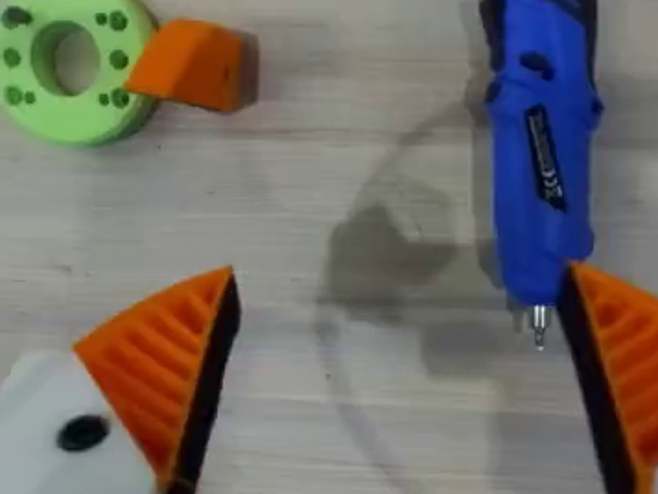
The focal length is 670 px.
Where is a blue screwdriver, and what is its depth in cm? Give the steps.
Position in the image: (540, 4)
Edge pixels: (494, 141), (590, 136)
Span in the image = √((590 - 494)² + (141 - 136)²) = 96 px
Actual span ≈ 4.5 cm
Distance = focal length × actual span / span in the image = 670 × 4.5 / 96 = 31.4 cm
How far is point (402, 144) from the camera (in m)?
0.358
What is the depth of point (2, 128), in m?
0.375
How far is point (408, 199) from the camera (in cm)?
36.2
